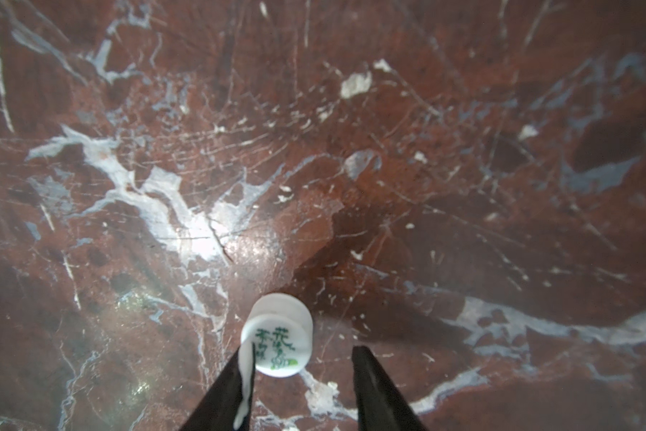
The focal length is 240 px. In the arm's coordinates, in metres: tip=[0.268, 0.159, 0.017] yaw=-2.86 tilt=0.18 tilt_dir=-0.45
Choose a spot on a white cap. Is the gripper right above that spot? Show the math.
White cap: pixel (276, 342)
Spot straight below the gripper: (303, 354)
Offset right in the image ≈ -0.010 m
Offset up in the image ≈ 0.005 m
Image right, in the arm's axes = (cos(yaw), sin(yaw)) = (cos(-2.86), sin(-2.86)) = (-0.961, -0.278)
Image up, in the arm's axes = (-sin(yaw), cos(yaw)) = (0.278, -0.961)
Move = offset right · image right + offset up · image up = -0.010 · (-0.961, -0.278) + 0.005 · (0.278, -0.961) = (0.011, -0.002) m
Goal = tip + move = (0.268, 0.159) + (0.011, -0.002) = (0.279, 0.157) m
Length of the move = √(0.011² + (-0.002)²) = 0.011 m
Lined up (within 0.02 m)? 0.011 < 0.02, so yes
